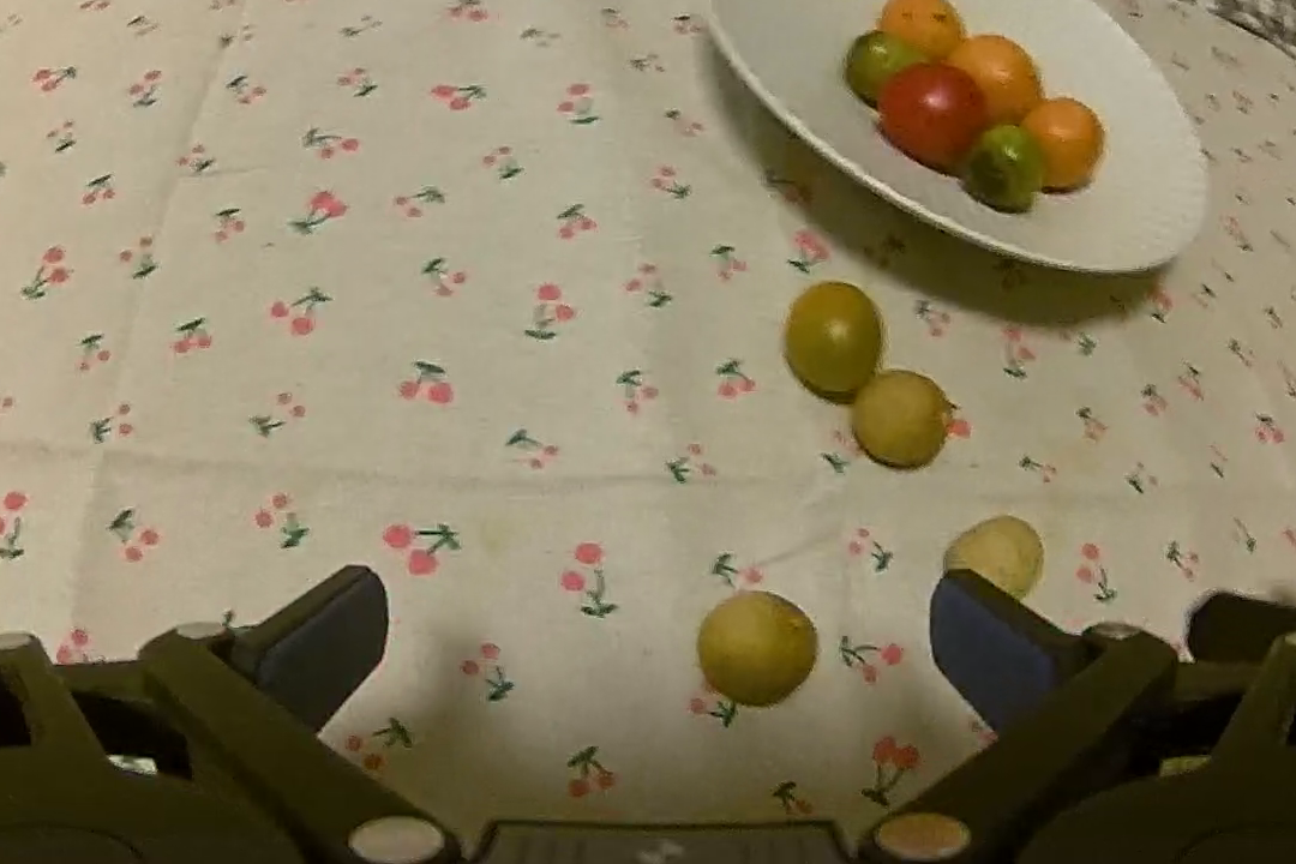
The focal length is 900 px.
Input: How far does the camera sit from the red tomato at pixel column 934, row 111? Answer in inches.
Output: 11.2 in.
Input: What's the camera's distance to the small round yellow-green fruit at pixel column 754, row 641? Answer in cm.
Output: 19.0 cm.
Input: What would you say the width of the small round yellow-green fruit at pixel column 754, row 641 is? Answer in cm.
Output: 2.7 cm.
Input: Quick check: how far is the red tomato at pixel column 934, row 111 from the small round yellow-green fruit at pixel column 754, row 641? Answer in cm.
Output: 18.9 cm.
